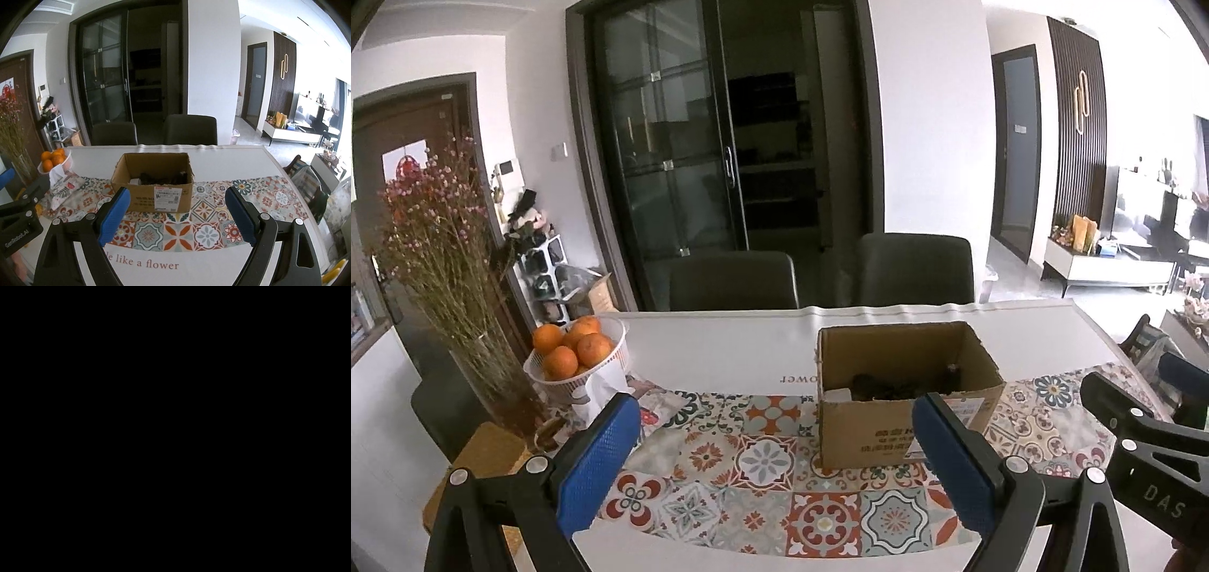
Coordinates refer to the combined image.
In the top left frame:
The camera is separated from point <108, 164> by 2.1 feet.
Point <165, 102> appears at a camera distance of 5.6 feet.
Comparing how far the open brown cardboard box located at <151, 193> and point <155, 53> are from the camera, the nearer is the open brown cardboard box located at <151, 193>.
From the viewpoint of this photo, point <272, 97> is 6.7 feet away.
Measured from the camera, the closer of point <76, 87> and point <84, 115> is point <76, 87>.
